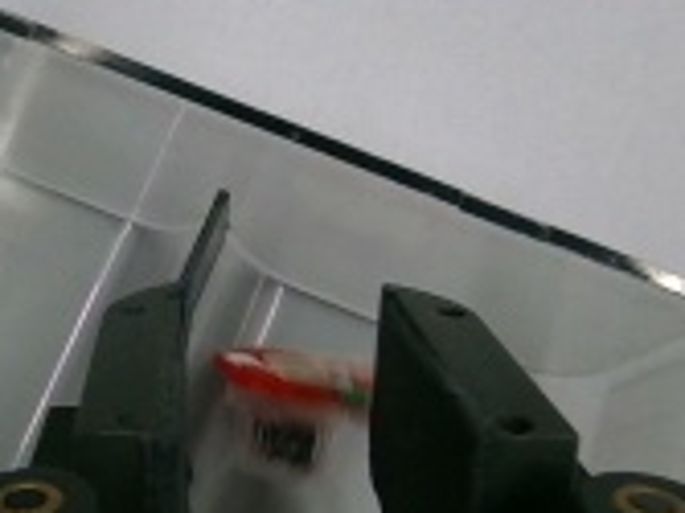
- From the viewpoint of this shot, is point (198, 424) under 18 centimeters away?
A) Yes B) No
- A
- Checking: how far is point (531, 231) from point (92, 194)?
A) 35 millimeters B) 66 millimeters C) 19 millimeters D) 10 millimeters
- B
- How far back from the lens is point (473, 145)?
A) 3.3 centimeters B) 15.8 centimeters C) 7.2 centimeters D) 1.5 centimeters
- B
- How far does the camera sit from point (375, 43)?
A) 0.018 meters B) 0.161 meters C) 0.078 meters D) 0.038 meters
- B
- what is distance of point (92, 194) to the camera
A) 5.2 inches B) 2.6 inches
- A
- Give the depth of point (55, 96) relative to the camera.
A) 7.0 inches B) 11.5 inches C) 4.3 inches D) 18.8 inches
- C
